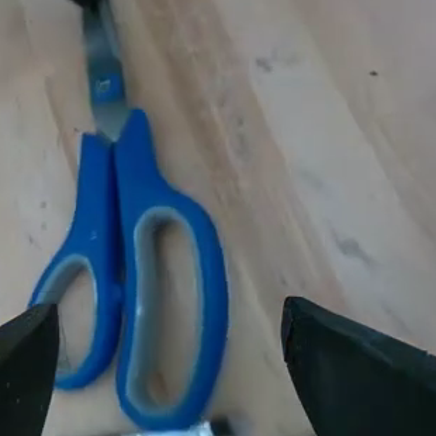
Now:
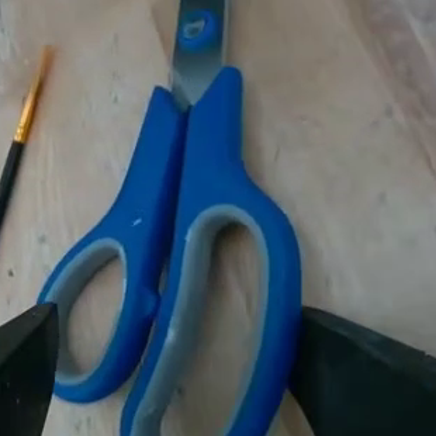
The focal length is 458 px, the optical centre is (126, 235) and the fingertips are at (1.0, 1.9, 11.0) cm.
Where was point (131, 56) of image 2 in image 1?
[33, 118]
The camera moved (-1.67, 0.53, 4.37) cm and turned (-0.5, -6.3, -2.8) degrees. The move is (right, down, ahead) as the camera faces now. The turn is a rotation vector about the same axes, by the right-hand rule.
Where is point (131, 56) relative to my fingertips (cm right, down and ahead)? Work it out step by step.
In image 1: (33, 118)
Lens distortion: small
Without the rotation = (33, 118) rotated by (0.5, 6.3, 2.8) degrees = (90, 112)
Parallax in y = 112 - 56 = 56 px
Pixels from centre = 112 - 235 = -123 px
Depth = (focal length * move down - pixels from centre * move ahead) / parallax = (458 * 0.53 - (-123) * 4.37) / 56 = (242.74 - (-537.51)) / 56 = 780.25 / 56 = 13.9 cm
Right of the camera = (x - centre x) * depth / focal length = (131 - 126) * 13.9 / 458 = 0.2 cm
Down from the camera = (y - centre y) * depth / focal length = (56 - 235) * 13.9 / 458 = -5.4 cm
Offset = (right, down, depth) - fingertips = (0.2, -5.4, 13.9) - (1.0, 1.9, 11.0) = (-0.8, -7.3, 2.9) cm
Between the fingers? no
